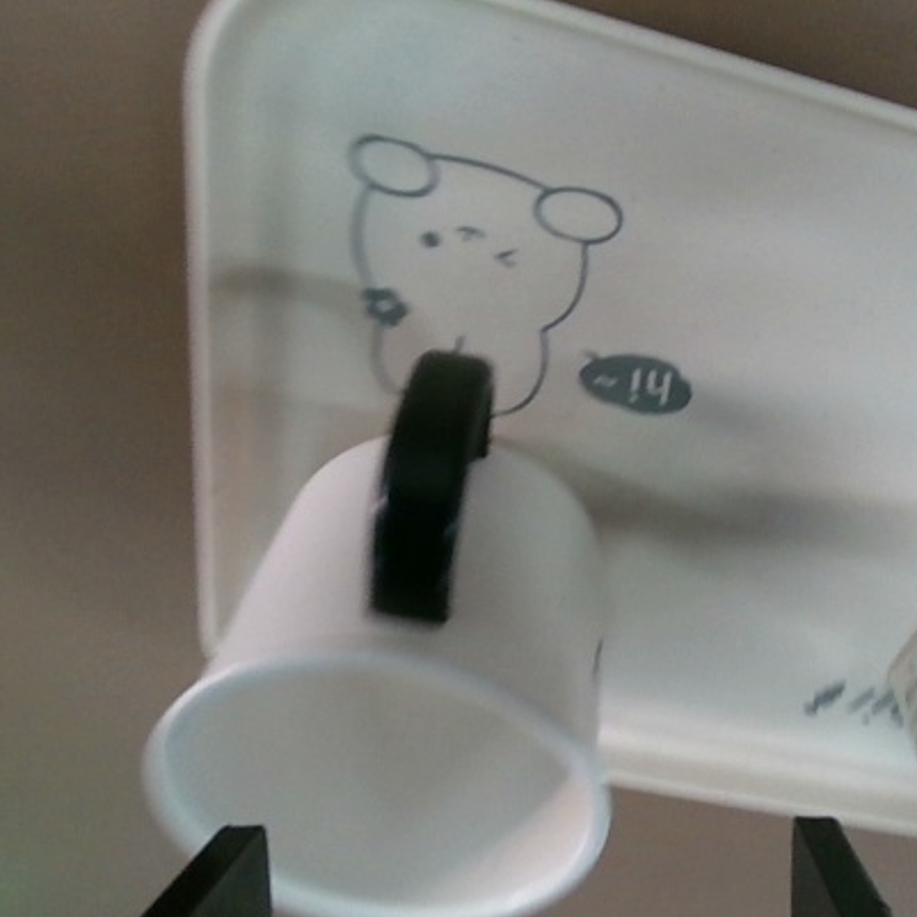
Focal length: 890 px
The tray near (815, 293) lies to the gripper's right.
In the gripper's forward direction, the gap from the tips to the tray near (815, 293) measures 0.047 meters.
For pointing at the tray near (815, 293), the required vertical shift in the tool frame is up.
